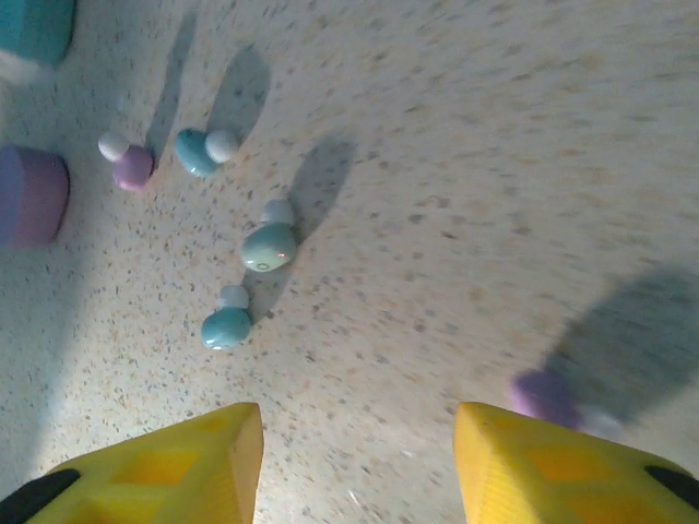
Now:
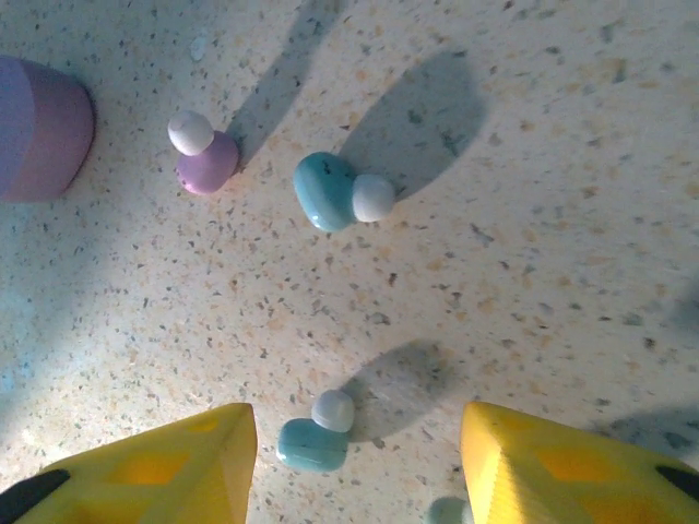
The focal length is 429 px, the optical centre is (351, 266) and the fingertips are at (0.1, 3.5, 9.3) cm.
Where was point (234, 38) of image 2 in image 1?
[138, 89]
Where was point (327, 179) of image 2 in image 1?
[189, 138]
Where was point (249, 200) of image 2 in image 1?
[165, 185]
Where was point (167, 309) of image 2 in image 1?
[131, 287]
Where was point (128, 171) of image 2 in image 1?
[93, 202]
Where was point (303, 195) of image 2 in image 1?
[180, 156]
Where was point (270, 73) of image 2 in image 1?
[160, 101]
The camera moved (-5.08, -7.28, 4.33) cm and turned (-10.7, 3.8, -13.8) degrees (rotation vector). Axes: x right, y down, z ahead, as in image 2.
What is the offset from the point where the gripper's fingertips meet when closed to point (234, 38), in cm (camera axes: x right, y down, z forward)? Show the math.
Same point in image 1: (138, 89)
Lens distortion: small
Without the rotation = (138, 89) rotated by (10.7, -3.8, 13.8) degrees = (141, -81)
Disparity in y = -81 - 38 = -119 px
Pixels from centre = -81 - 266 = -347 px
Depth = (focal length × move down - pixels from centre × move ahead) / disparity = (429 × (-7.28) - (-347) × 4.33) / (-119) = (-3123.12 - (-1502.51)) / (-119) = -1620.61 / (-119) = 13.6 cm
Right of the camera = (x - centre x) × depth / focal length = (234 - 351) × 13.6 / 429 = -3.7 cm
Down from the camera = (y - centre y) × depth / focal length = (38 - 266) × 13.6 / 429 = -7.2 cm
Offset = (right, down, depth) - fingertips = (-3.7, -7.2, 13.6) - (0.1, 3.5, 9.3) = (-3.8, -10.7, 4.3) cm
Between the fingers? no
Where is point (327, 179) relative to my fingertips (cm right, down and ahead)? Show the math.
Same point in image 1: (189, 138)
Lens distortion: small
Without the rotation = (189, 138) rotated by (10.7, -3.8, 13.8) degrees = (190, -4)
Disparity in y = -4 - 179 = -183 px
Pixels from centre = -4 - 266 = -270 px
Depth = (focal length × move down - pixels from centre × move ahead) / disparity = (429 × (-7.28) - (-270) × 4.33) / (-183) = (-3123.12 - (-1169.1)) / (-183) = -1954.02 / (-183) = 10.7 cm
Right of the camera = (x - centre x) × depth / focal length = (327 - 351) × 10.7 / 429 = -0.6 cm
Down from the camera = (y - centre y) × depth / focal length = (179 - 266) × 10.7 / 429 = -2.2 cm
Offset = (right, down, depth) - fingertips = (-0.6, -2.2, 10.7) - (0.1, 3.5, 9.3) = (-0.7, -5.7, 1.4) cm
Between the fingers? no
